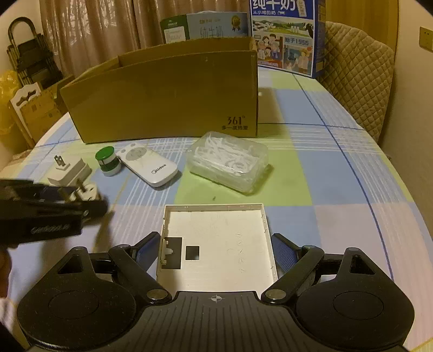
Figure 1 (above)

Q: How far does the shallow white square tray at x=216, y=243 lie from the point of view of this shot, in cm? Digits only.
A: 14.2
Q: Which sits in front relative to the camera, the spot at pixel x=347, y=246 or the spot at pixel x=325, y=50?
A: spot at pixel x=347, y=246
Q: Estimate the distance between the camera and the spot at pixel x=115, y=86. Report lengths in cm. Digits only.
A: 24.3
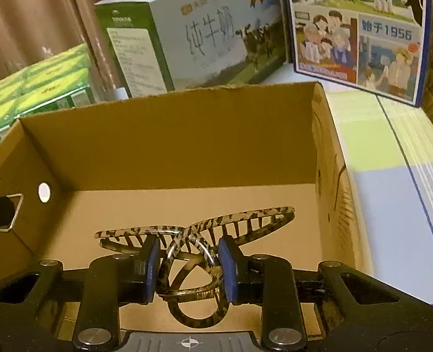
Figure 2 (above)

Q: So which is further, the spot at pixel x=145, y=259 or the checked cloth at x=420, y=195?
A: checked cloth at x=420, y=195
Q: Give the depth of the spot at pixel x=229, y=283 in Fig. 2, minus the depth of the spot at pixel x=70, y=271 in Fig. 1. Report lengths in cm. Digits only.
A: 3.4
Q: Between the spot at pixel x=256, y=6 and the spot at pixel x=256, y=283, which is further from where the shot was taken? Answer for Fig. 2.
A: spot at pixel x=256, y=6
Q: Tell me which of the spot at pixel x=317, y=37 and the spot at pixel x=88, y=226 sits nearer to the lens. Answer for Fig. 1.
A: spot at pixel x=88, y=226
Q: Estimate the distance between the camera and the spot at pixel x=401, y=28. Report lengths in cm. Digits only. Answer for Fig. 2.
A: 35.1
